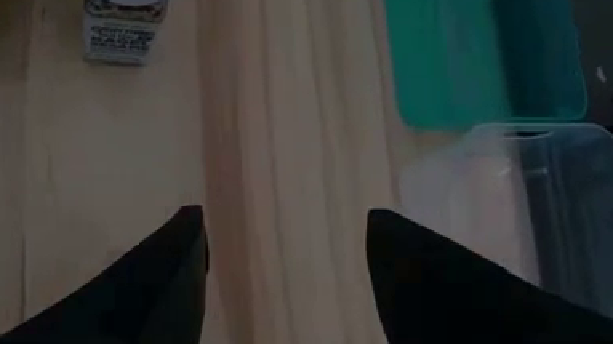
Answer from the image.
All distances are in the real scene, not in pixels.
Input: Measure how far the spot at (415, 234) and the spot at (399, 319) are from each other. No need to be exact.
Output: 15 millimetres
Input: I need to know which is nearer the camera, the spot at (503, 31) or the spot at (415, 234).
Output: the spot at (415, 234)
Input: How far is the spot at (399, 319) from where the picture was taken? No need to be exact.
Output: 94 millimetres
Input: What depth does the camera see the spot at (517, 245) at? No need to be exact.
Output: 448 millimetres
